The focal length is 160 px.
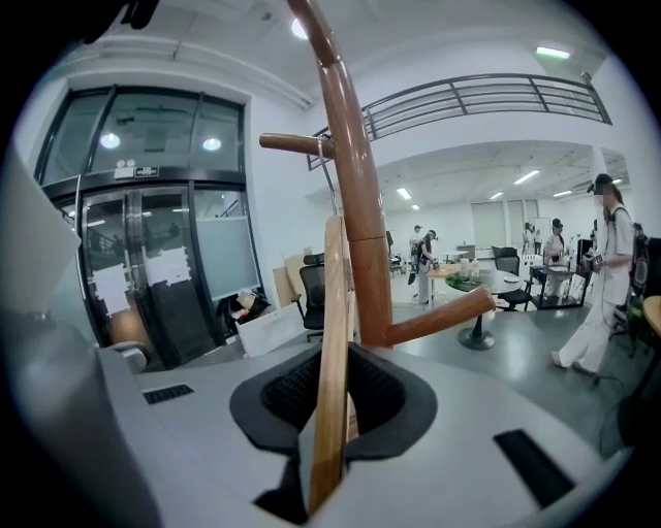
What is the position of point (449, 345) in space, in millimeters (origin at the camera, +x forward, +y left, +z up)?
(1551, -1439, -999)

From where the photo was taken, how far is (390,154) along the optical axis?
230.8cm

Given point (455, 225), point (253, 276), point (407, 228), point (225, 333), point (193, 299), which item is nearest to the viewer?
point (193, 299)

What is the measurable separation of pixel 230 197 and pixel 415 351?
392.8 centimetres

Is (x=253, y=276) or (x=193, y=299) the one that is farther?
(x=253, y=276)

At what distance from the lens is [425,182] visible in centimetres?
345.4

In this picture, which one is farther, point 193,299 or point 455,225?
point 455,225

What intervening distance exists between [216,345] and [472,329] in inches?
158.38

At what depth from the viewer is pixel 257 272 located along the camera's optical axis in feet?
9.634

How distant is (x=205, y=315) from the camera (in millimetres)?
2079

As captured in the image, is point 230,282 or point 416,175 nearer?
point 230,282

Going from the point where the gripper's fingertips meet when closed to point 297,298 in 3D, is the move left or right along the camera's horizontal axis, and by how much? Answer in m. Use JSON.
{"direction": "left", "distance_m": 0.450}

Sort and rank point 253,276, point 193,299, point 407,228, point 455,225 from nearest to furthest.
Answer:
point 193,299 → point 253,276 → point 455,225 → point 407,228

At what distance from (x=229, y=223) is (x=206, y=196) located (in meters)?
0.653

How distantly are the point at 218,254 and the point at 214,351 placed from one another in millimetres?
1683

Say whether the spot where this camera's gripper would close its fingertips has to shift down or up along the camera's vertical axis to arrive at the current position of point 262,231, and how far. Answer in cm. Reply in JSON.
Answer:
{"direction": "up", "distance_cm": 68.1}

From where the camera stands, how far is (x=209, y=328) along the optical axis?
211.0 centimetres

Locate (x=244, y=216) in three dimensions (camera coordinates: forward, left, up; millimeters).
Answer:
(2727, 1747, 973)

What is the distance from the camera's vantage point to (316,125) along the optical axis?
10.303 ft

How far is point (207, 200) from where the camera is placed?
2.185 meters

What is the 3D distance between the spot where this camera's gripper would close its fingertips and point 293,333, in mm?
2643

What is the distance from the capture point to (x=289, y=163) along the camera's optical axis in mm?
3118

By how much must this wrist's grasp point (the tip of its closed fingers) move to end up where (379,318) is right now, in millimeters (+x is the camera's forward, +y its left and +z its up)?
(23, -47, 7)

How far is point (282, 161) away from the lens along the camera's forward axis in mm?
2952

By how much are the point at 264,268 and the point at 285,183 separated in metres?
1.879

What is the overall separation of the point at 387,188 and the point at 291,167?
264.9 cm

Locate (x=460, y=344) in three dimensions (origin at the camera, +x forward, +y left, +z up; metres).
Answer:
(1.500, -1.566, -0.985)
